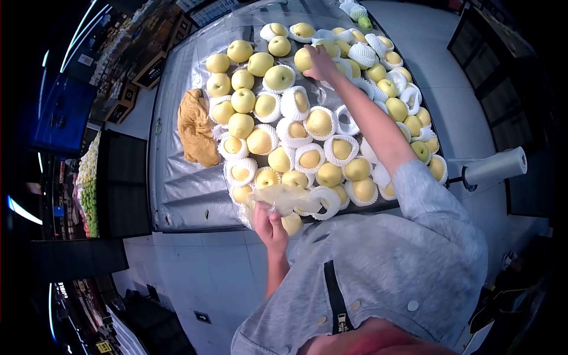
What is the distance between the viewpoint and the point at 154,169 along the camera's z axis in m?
0.929

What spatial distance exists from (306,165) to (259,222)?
29.7cm

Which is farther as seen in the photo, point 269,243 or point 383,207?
point 383,207

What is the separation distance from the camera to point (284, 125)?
20.87 inches

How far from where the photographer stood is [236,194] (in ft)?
2.058

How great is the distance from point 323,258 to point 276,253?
10.1 cm

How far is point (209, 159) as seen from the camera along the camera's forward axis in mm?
629

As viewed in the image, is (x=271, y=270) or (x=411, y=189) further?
(x=271, y=270)

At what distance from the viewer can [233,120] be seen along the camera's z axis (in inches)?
20.74

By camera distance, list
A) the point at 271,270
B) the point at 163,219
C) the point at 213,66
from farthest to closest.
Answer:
1. the point at 163,219
2. the point at 213,66
3. the point at 271,270

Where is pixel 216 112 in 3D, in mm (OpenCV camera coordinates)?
(-227, -228, 523)

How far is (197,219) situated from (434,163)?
1040 millimetres

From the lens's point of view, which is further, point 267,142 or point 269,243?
point 267,142

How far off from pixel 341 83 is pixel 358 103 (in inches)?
2.69

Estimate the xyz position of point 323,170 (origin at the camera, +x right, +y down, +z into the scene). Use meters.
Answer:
(0.114, -0.042, 0.565)

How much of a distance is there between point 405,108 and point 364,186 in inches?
12.15

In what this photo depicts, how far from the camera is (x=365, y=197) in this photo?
55.1cm

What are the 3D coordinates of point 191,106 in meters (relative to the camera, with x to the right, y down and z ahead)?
(-0.340, -0.275, 0.543)

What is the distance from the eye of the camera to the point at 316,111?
0.515 meters

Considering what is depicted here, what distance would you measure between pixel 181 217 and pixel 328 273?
0.851 m

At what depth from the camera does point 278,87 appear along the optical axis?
49.7 cm

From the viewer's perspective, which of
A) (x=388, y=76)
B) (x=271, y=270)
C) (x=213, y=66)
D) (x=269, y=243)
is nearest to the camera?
(x=269, y=243)

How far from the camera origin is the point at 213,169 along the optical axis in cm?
71.0
